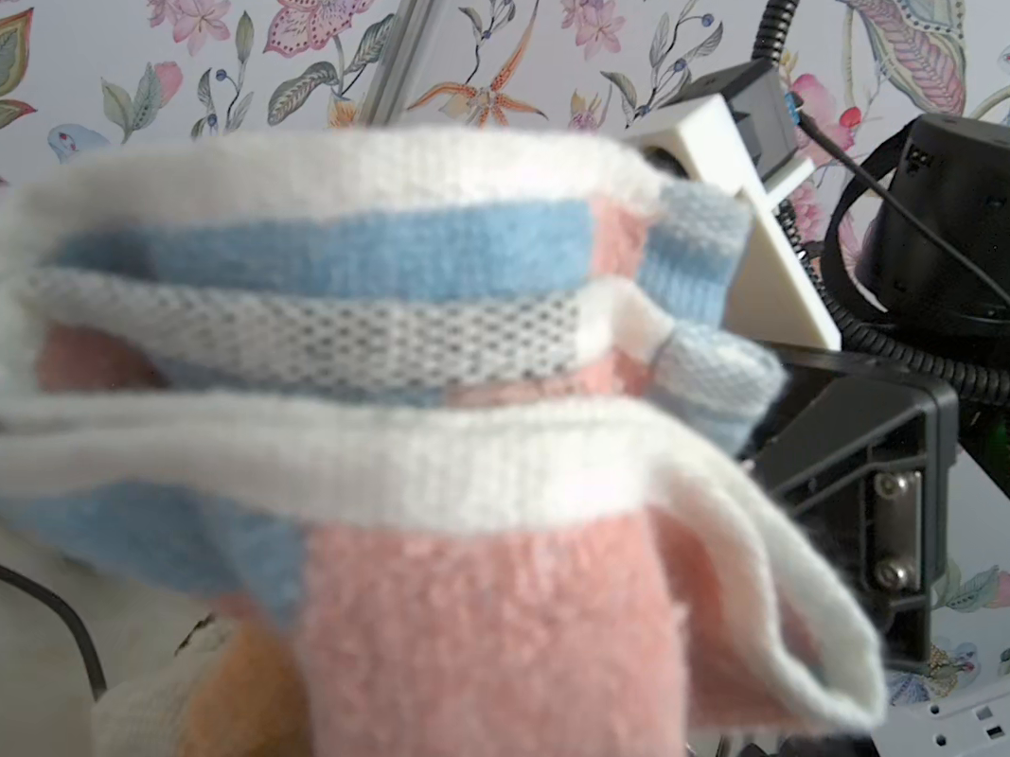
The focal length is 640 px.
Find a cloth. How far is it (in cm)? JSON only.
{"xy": [354, 381], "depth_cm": 5.3}
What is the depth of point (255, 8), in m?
0.649
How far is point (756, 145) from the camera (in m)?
0.176
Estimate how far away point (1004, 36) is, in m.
0.557
